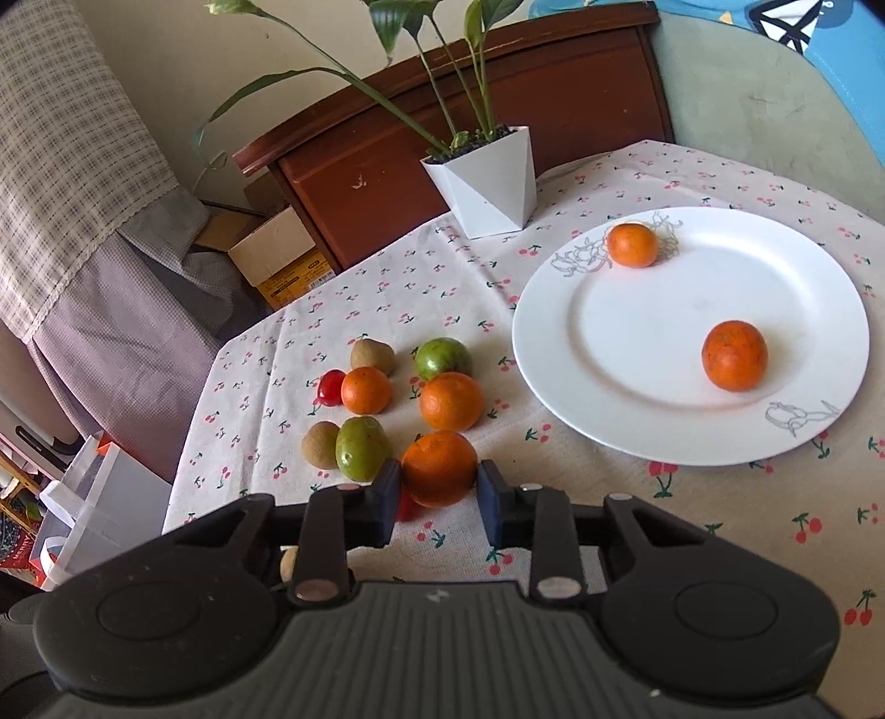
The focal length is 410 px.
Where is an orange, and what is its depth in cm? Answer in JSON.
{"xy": [437, 463], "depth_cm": 13.8}
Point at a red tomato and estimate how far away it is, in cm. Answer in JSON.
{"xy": [330, 383], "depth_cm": 26.6}
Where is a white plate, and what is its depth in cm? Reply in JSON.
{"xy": [607, 340], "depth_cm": 20.5}
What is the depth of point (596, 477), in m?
0.159
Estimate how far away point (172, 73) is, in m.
0.528
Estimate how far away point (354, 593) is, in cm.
5.6
